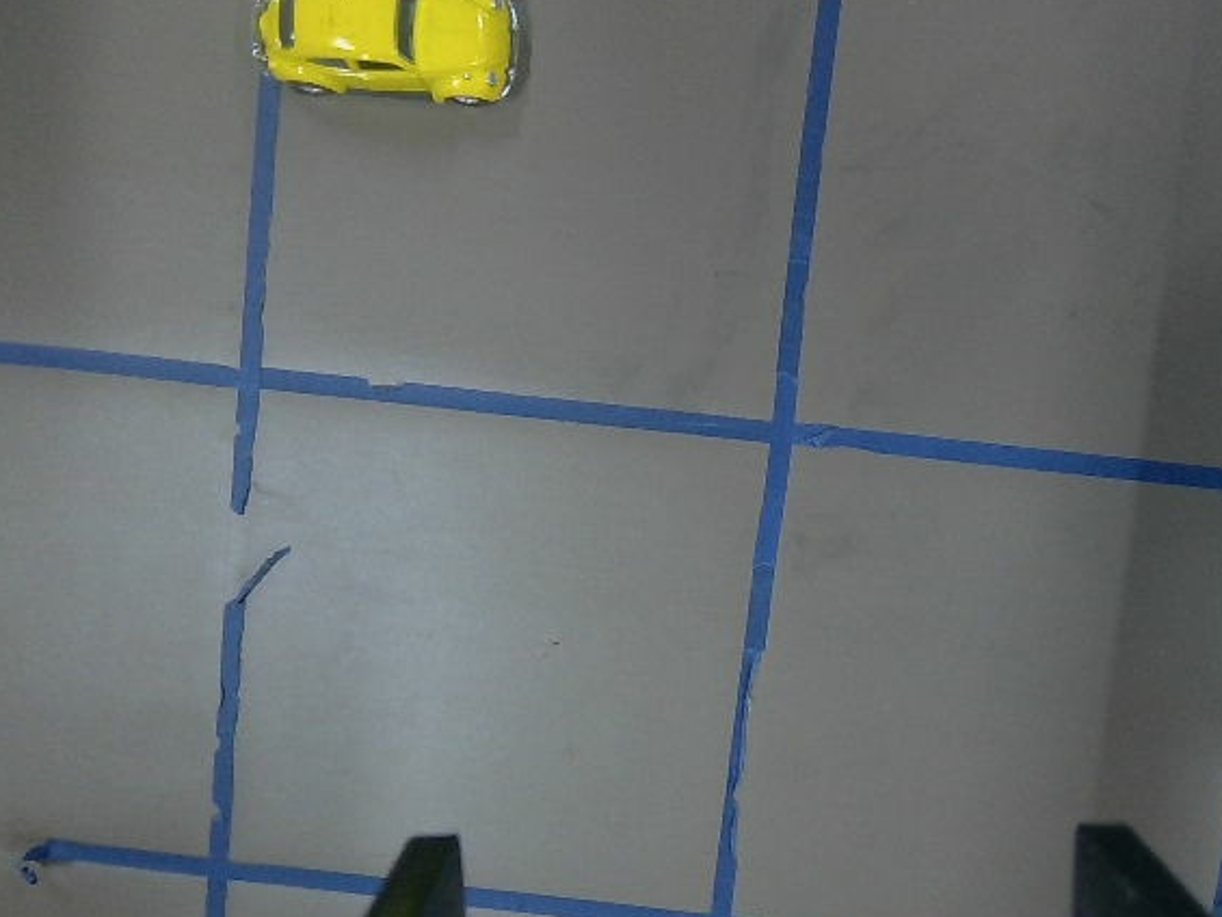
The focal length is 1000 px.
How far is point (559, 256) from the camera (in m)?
0.450
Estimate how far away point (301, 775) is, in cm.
48.0
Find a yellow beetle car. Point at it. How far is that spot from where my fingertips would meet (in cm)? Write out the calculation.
Where the fingertips would meet: at (764, 857), depth ≈ 16.0 cm
Yellow beetle car: at (334, 33), depth ≈ 41.0 cm
Ahead = object depth − fingertip depth = 41.0 − 16.0 = 25.0 cm
Right of the fingertips ≈ -16.0 cm
Down from the fingertips ≈ -24.4 cm
Total distance = √(ahead² + right² + down²) = √(25.0² + (-16.0)² + (-24.4)²) = 38.4 cm
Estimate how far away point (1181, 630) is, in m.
0.462
